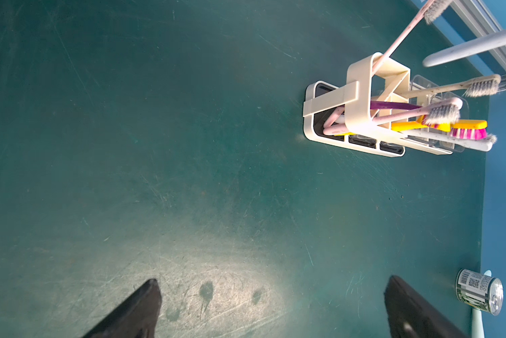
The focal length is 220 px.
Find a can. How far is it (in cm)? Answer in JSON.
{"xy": [479, 289], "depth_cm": 49.9}
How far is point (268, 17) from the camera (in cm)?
30.4
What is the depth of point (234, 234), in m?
0.274
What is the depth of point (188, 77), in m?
0.252
